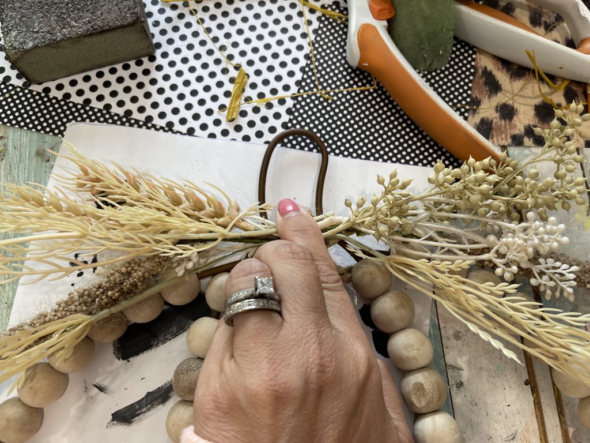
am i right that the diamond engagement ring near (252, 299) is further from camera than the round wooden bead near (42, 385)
no
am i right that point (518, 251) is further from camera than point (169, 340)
no
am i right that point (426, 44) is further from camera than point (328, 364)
yes
